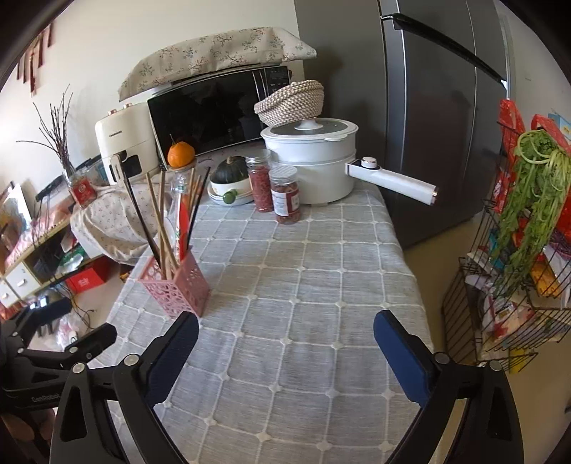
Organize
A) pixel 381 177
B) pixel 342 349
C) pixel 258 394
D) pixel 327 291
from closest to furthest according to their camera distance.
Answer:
pixel 258 394, pixel 342 349, pixel 327 291, pixel 381 177

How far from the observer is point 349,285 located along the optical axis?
348 mm

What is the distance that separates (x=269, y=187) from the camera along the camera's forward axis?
0.491m

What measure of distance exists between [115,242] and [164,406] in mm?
700

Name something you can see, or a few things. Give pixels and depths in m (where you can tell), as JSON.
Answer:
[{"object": "wire rack", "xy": [518, 286]}, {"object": "green squash", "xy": [230, 178], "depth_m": 0.532}, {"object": "holder", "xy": [177, 286], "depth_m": 0.274}, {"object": "white pot", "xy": [310, 168], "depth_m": 0.442}]

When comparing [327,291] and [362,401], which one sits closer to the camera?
[362,401]

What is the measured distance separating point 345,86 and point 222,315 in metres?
0.747

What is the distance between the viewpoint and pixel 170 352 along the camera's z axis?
2.92 inches

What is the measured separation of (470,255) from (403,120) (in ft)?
1.231

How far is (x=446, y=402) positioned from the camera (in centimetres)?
4.2

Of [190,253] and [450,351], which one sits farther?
[450,351]

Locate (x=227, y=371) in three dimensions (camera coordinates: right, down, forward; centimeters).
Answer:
(-8.1, 16.4, 26.1)

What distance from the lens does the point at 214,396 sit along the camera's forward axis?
23.3cm

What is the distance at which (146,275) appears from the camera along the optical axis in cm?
28.9

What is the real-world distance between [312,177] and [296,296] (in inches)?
10.22

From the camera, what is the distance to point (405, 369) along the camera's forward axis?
2.74 inches

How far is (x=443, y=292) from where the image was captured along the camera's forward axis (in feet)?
2.034

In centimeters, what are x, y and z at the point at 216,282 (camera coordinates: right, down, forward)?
(-12.9, 5.7, 38.7)
